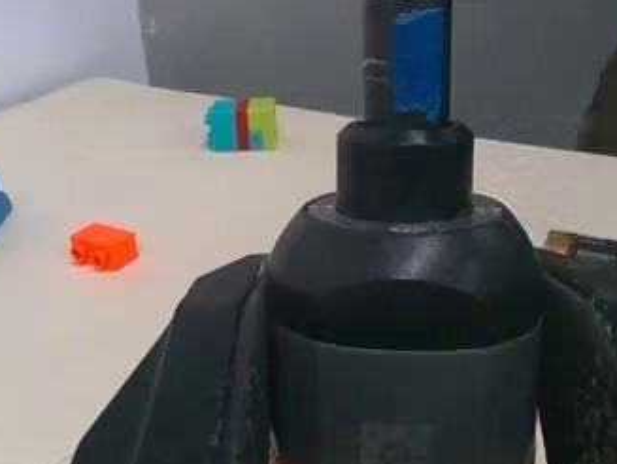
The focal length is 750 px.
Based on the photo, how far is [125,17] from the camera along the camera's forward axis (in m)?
0.844

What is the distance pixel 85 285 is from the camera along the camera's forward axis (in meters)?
0.405

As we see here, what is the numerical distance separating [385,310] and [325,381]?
0.036 feet

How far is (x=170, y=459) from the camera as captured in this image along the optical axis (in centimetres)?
6.4

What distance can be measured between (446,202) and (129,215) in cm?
41.9

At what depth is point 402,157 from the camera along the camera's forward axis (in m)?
0.080

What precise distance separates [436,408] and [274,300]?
0.022 m

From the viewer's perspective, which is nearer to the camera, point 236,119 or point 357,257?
point 357,257

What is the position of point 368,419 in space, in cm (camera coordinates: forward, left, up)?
(8.2, -0.7, -2.1)

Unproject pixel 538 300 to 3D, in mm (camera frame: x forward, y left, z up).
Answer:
(83, -26, -8)

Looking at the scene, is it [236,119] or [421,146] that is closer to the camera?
[421,146]

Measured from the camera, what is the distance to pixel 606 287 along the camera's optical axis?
78 millimetres

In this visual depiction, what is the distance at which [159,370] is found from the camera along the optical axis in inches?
2.83

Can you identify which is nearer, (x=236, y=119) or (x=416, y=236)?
(x=416, y=236)

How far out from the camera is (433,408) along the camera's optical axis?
81 mm

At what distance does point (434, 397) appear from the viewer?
0.081 meters

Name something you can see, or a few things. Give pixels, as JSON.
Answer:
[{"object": "small battery", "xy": [589, 251]}]
